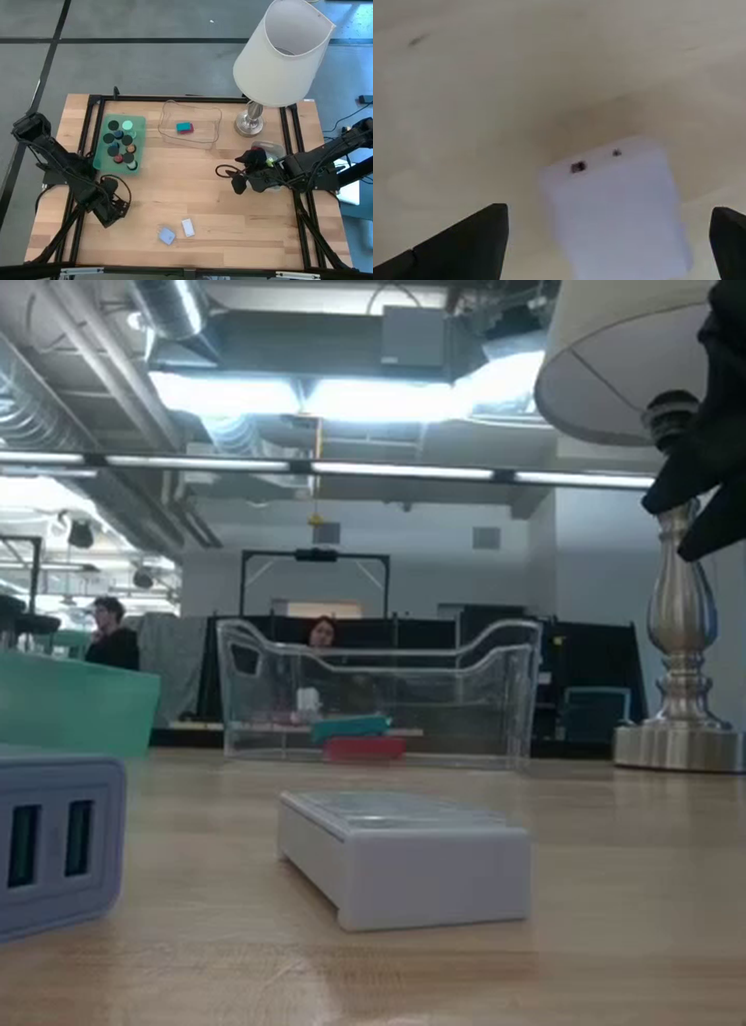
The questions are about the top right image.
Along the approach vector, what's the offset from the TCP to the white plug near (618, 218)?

8 mm ahead.

